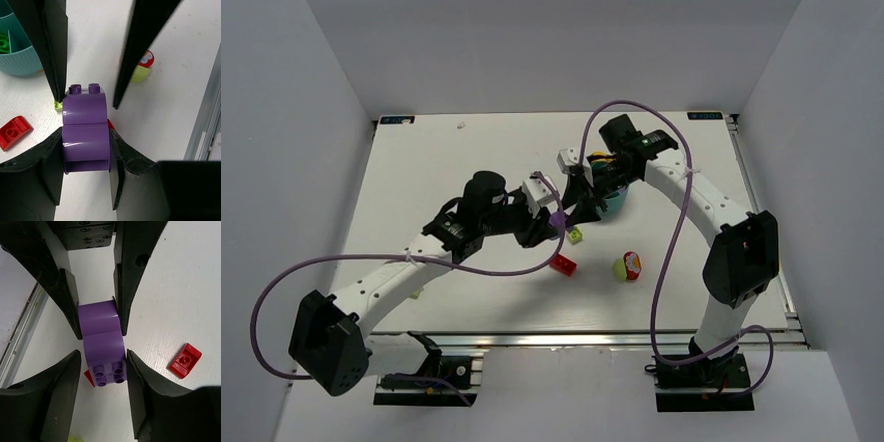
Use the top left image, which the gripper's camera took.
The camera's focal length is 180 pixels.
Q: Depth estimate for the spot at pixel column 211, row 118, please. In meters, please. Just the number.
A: 0.373
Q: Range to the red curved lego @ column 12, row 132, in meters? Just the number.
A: 0.304
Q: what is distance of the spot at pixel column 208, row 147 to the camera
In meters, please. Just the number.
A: 0.357
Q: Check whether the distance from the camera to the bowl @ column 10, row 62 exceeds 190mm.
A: yes
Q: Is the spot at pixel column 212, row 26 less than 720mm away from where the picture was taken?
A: yes
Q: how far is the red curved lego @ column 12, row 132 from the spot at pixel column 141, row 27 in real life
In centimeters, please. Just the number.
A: 29.8
